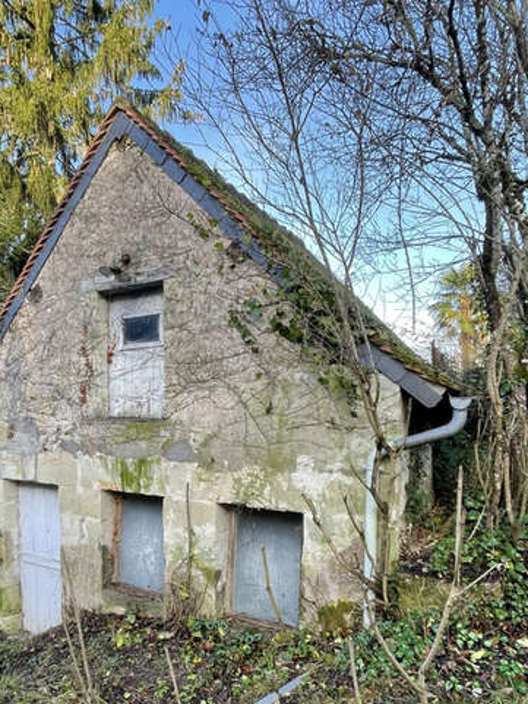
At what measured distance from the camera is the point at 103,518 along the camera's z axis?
6501 mm

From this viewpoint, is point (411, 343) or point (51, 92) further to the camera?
point (51, 92)

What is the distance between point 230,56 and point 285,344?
9.16ft

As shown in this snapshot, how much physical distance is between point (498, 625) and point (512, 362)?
9.09 feet

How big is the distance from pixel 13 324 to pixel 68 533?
3.29 m

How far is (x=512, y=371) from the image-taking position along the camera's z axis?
237 inches

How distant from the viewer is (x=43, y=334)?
7.28 meters

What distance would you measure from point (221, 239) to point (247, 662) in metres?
4.60

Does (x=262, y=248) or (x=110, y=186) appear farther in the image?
(x=110, y=186)

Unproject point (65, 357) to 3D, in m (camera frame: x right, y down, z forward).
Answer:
(-2.84, 0.10, 7.04)

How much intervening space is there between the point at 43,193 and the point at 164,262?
8.59m

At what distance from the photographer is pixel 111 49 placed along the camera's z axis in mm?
13978

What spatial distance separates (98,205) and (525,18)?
5.02 metres

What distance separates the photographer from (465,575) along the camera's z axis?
5.11 metres

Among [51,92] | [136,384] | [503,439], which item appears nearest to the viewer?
[503,439]

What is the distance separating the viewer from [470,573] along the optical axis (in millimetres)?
5175

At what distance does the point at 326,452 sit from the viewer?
5271 mm

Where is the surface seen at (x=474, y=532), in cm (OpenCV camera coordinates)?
(215, 189, 537)

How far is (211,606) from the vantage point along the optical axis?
222 inches

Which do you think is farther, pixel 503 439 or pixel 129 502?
pixel 129 502

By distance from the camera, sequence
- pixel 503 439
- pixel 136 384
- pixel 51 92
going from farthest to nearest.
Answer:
pixel 51 92 → pixel 136 384 → pixel 503 439

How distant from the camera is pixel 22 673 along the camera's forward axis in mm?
5444

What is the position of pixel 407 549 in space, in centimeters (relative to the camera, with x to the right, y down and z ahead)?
(154, 217, 553)
